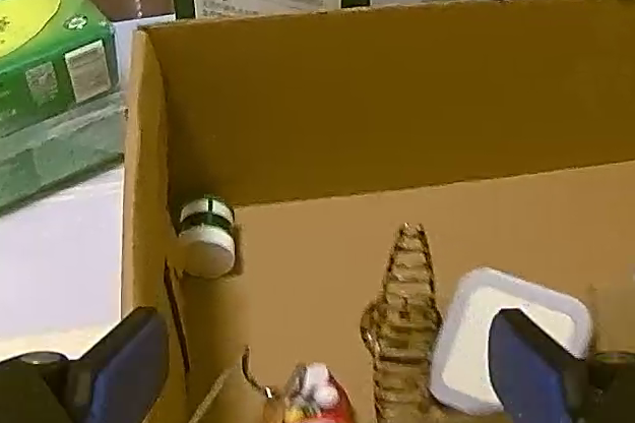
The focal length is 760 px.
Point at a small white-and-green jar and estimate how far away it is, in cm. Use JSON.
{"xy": [204, 225], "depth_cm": 38.4}
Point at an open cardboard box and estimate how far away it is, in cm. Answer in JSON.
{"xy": [431, 103], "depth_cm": 40.2}
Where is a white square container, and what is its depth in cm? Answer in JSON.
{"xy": [466, 347], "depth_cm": 31.6}
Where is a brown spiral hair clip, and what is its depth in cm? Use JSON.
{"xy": [399, 313], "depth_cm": 32.7}
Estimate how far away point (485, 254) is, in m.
0.412
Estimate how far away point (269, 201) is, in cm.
43.0
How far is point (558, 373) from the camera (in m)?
0.106
